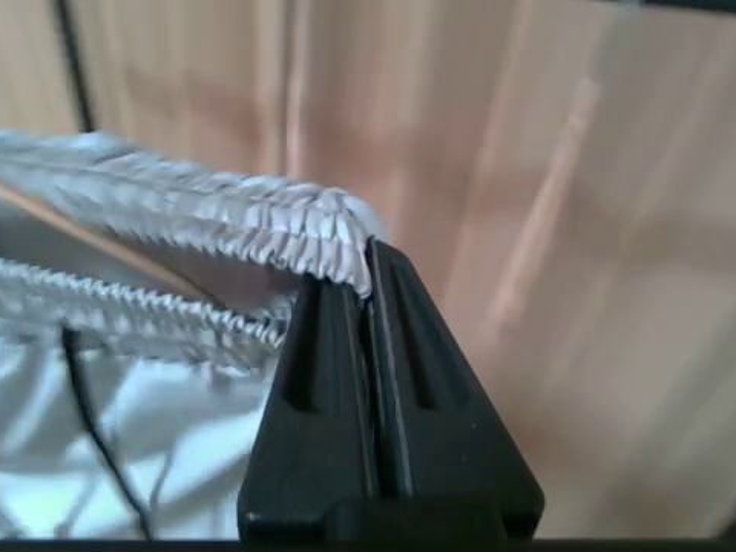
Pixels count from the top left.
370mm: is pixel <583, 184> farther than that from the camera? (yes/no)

Yes

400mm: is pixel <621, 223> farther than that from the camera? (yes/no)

Yes

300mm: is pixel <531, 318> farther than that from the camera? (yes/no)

Yes

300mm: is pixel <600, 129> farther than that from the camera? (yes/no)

Yes

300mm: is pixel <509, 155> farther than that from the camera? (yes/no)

Yes

